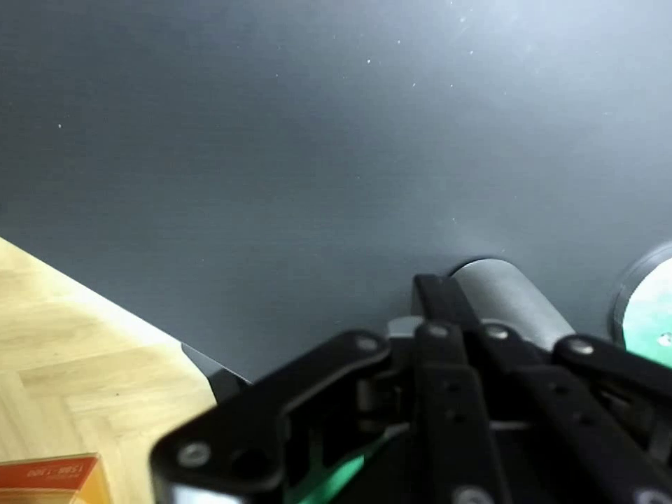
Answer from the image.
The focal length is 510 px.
### 3 meters — is the red-and-orange box located at (x=29, y=480) closer than that to the camera?
1) Yes 2) No
1)

### Could you tell me how far apart the red-and-orange box located at (x=29, y=480) and the spot at pixel (x=453, y=238) really are?
1) 4.739 meters 2) 1.496 meters 3) 2.662 meters 4) 8.434 meters
2)

### Under 0.8 meters from the camera, the spot at pixel (x=360, y=252)?
1) Yes 2) No
1)

### how far is the spot at pixel (x=360, y=252) from the spot at pixel (x=129, y=435) in real life
1) 1.240 meters 2) 5.413 meters 3) 2.590 meters 4) 0.593 meters
1)

### Let me know the depth of the spot at pixel (x=453, y=238).
1) 0.355 meters 2) 0.514 meters 3) 0.742 meters 4) 0.246 meters
2)

### Does the gap between the lens and the spot at pixel (x=355, y=309) exceed 1.1 meters?
1) No 2) Yes
1)

### Estimate depth: the spot at pixel (x=306, y=311).
1) 0.535 meters 2) 1.272 meters 3) 0.825 meters
1)

